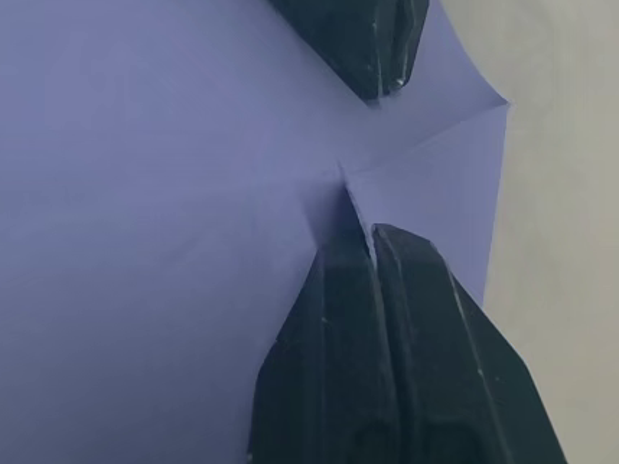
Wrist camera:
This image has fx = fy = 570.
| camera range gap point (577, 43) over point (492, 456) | 11.6 cm |
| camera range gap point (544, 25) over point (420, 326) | 9.8 cm |
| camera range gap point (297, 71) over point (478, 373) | 4.4 cm |
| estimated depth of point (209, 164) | 9.3 cm |
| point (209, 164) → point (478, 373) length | 5.4 cm |
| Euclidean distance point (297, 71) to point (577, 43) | 11.3 cm |
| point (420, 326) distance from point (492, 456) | 1.6 cm |
